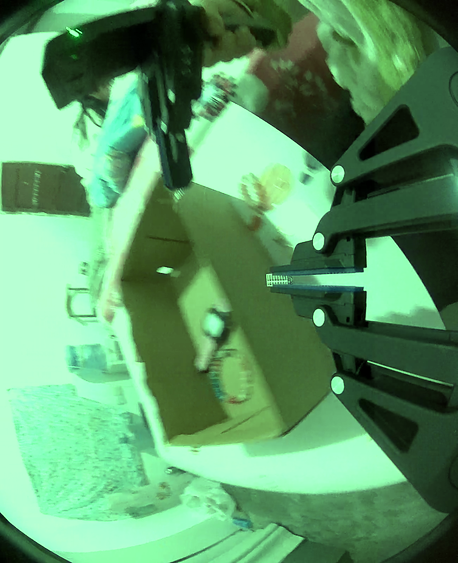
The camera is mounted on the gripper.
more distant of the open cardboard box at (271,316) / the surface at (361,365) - the open cardboard box at (271,316)
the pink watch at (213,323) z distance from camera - 0.299 meters
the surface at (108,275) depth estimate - 0.718 meters
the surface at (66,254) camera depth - 2.100 meters
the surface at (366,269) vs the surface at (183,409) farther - the surface at (183,409)
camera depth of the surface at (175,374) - 0.304 meters
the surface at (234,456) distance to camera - 0.277 meters
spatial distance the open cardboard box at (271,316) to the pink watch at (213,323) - 0.145 meters
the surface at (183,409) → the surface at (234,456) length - 0.137 meters
